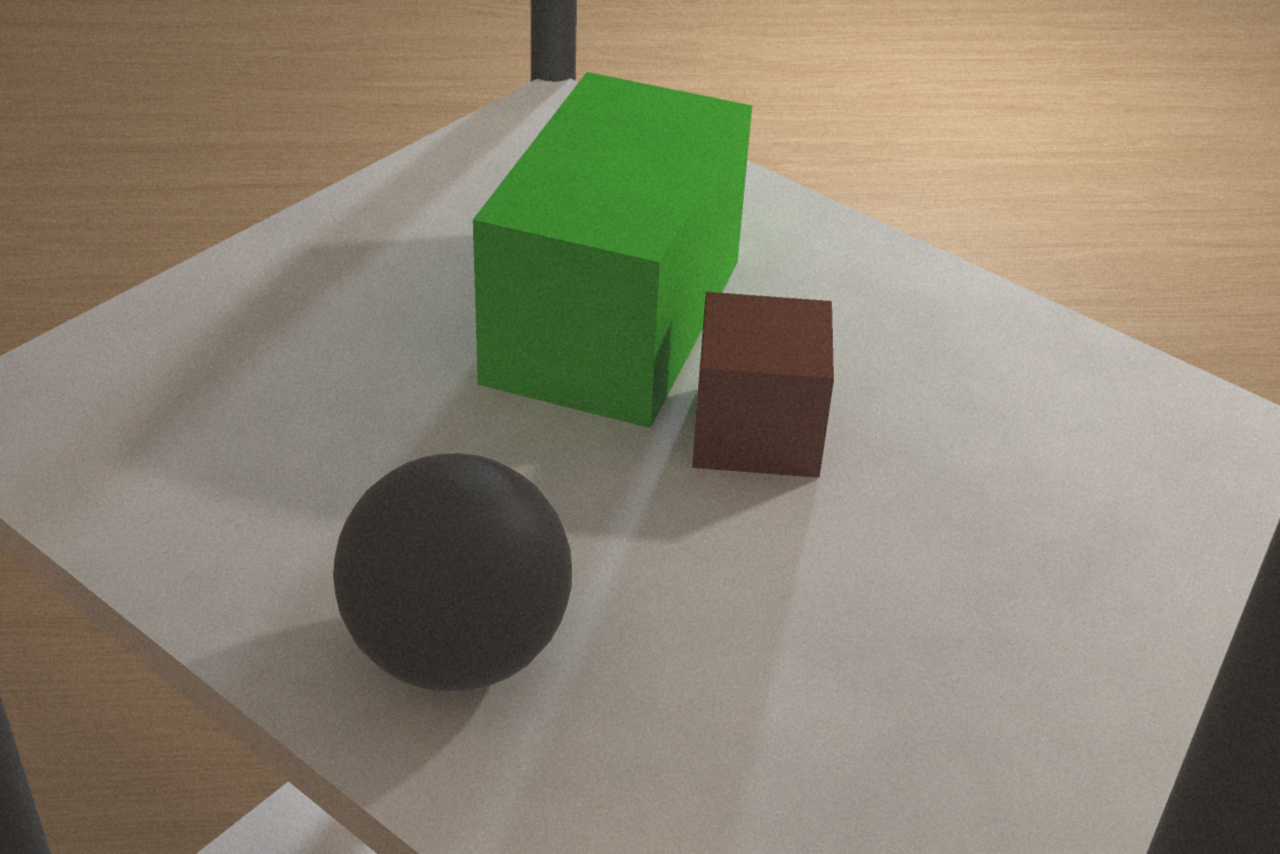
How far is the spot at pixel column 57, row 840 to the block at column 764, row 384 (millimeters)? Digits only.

431

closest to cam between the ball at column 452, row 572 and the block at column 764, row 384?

ball

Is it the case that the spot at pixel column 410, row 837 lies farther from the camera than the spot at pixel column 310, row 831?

No

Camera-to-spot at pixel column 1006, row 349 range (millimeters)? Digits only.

521

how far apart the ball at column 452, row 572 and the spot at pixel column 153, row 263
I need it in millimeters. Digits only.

731

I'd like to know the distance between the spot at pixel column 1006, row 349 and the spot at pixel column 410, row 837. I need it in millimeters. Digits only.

251

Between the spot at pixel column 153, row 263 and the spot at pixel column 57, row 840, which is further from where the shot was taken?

spot at pixel column 153, row 263

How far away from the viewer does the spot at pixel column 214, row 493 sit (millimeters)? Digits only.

458

